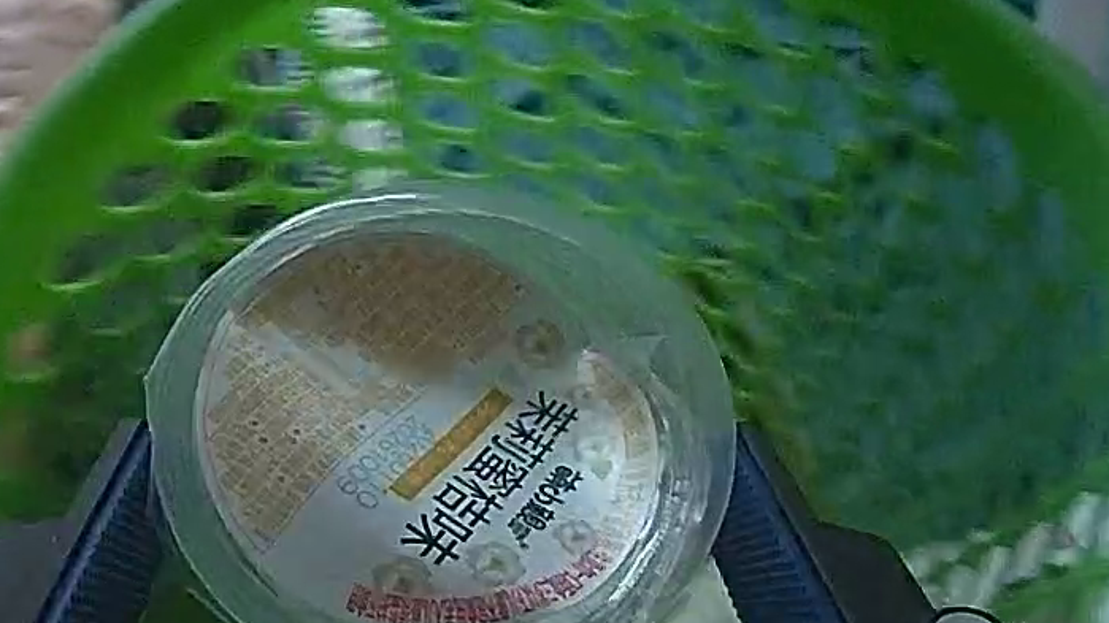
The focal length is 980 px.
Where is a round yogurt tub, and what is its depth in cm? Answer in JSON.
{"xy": [441, 425], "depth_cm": 11.1}
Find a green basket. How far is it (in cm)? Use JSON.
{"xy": [952, 282], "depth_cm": 23.2}
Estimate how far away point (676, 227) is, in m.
0.311
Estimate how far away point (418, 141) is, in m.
0.285
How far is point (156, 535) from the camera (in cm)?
10.7
